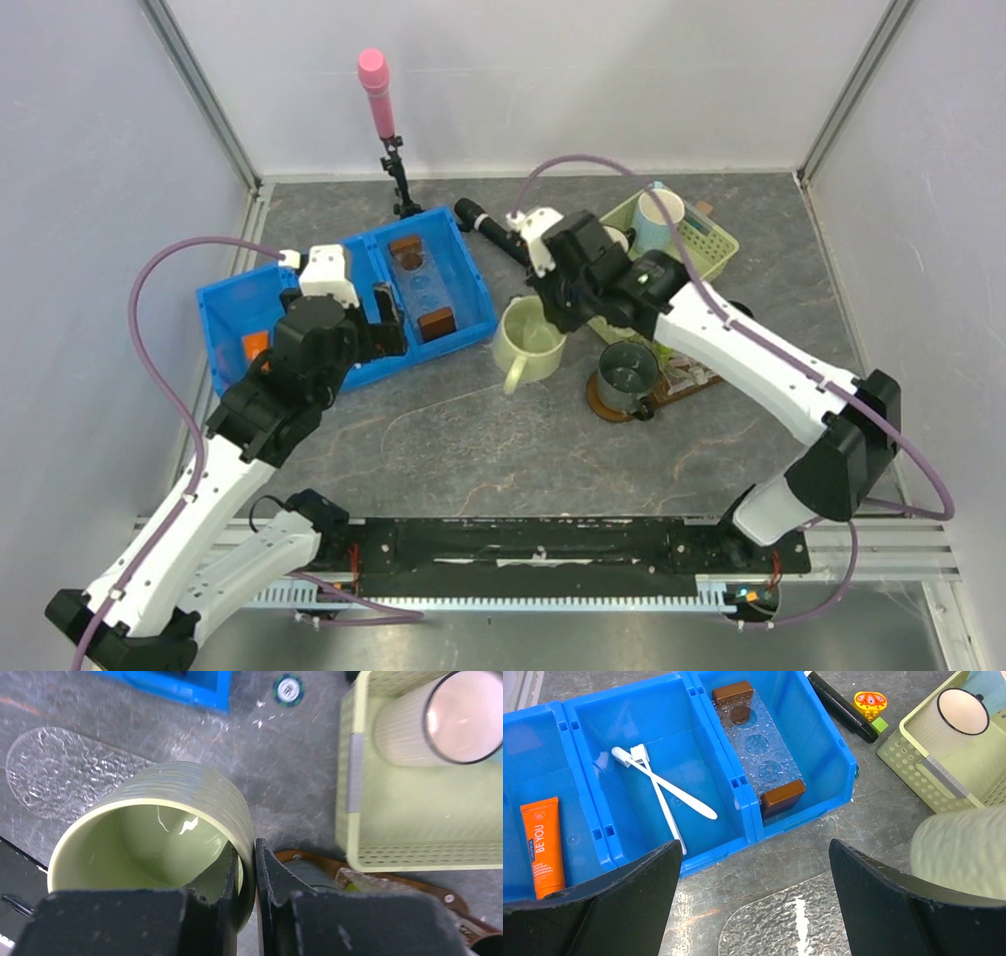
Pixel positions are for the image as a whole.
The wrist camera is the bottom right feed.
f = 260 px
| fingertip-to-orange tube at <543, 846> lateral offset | 10.8 inches to the left. |
